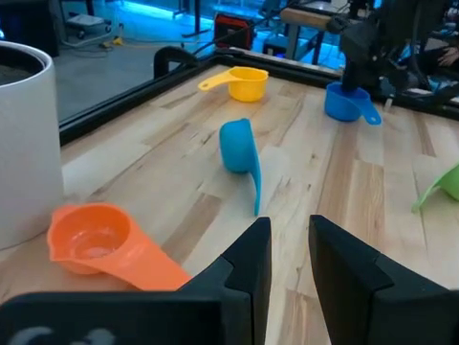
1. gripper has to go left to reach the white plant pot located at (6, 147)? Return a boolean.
True
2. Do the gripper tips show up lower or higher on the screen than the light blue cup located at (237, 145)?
In the frame, the gripper tips appear lower than the light blue cup located at (237, 145).
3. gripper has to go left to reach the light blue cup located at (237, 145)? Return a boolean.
True
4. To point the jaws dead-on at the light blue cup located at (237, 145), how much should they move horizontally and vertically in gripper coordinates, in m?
Go 0.039 meters left and 0.035 meters down.
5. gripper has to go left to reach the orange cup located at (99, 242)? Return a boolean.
True
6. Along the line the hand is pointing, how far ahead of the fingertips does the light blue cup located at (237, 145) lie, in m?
Something like 0.257 meters.
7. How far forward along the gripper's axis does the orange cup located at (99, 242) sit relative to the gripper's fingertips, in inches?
Close to 5.3 inches.
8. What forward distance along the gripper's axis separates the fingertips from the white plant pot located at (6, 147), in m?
0.116 meters forward.
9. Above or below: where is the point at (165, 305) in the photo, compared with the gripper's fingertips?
In the photo, the point at (165, 305) is below the gripper's fingertips.
